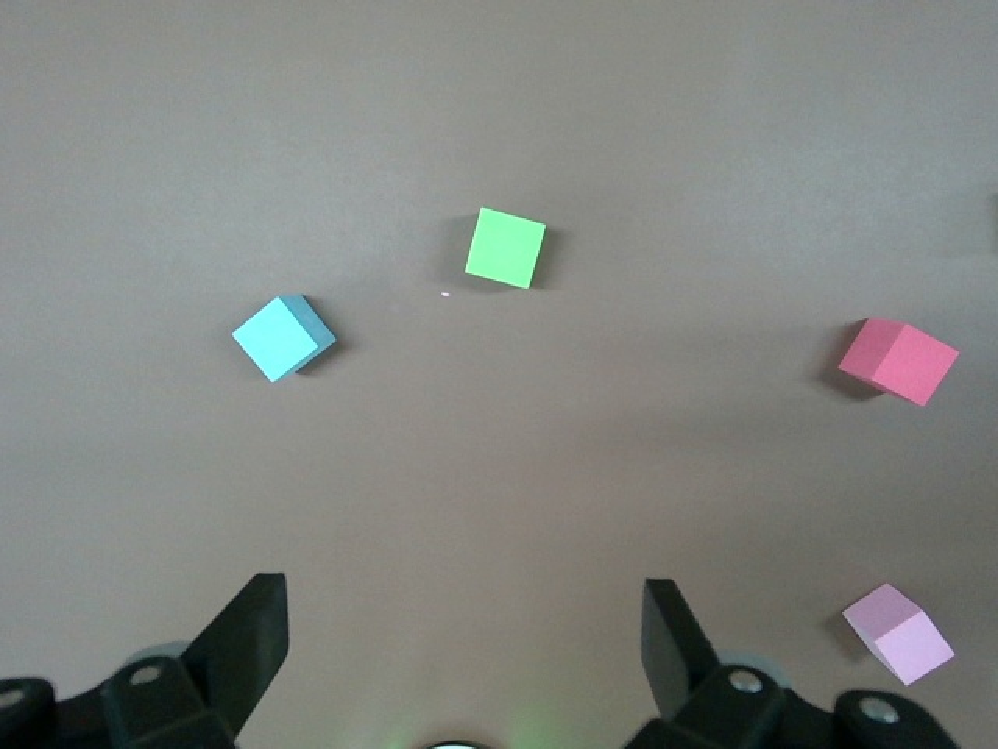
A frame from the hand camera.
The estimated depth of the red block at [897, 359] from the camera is 22 in.
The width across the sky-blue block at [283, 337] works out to 3 in.
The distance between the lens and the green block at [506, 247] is 22 in.
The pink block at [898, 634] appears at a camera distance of 24 in.
